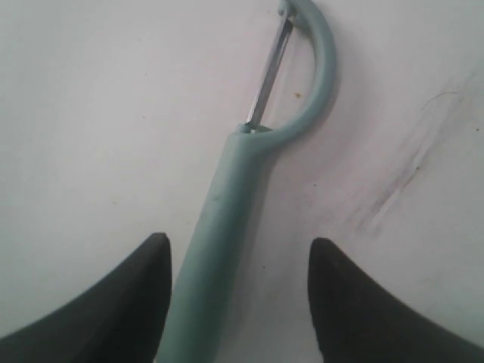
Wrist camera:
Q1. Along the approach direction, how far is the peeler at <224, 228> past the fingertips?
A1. 27 mm

